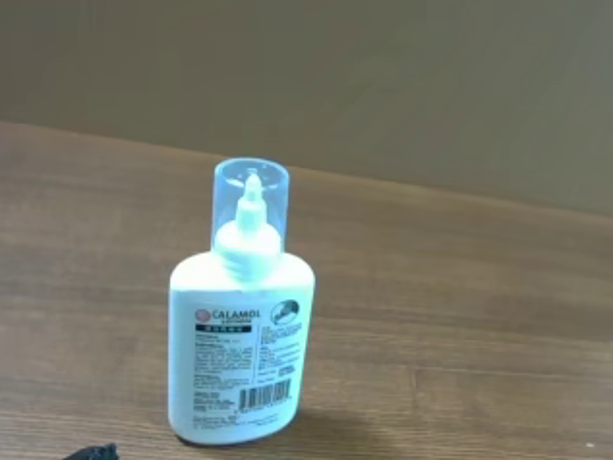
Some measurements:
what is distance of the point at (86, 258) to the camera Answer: I'd estimate 0.453 m.
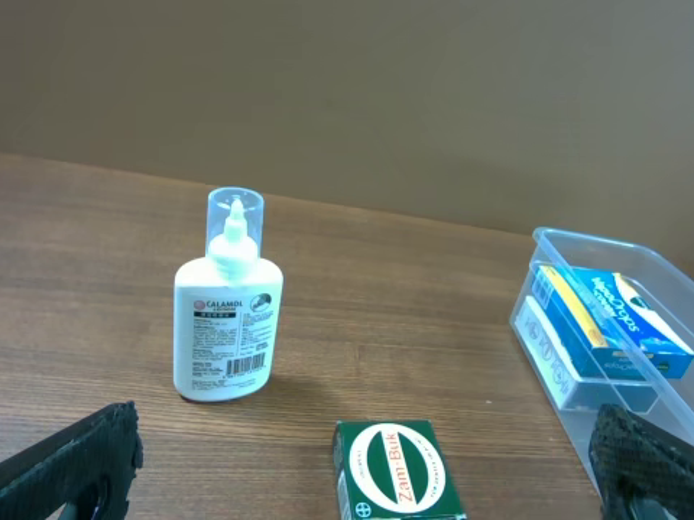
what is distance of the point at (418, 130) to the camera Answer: I'd estimate 0.585 m.
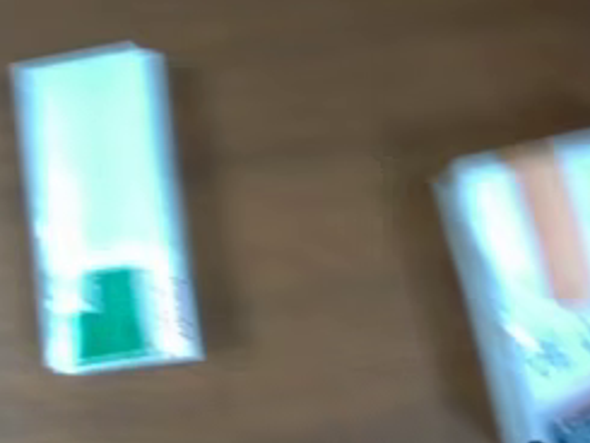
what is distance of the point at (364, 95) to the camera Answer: I'd estimate 0.326 m.
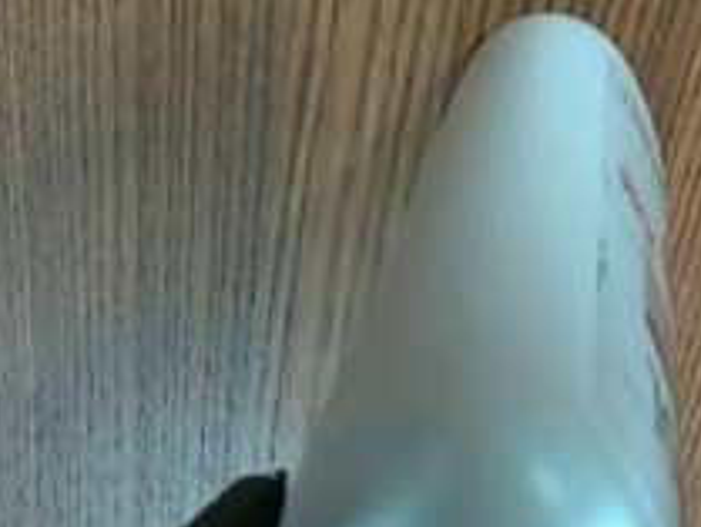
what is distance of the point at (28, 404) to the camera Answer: I'd estimate 0.193 m.
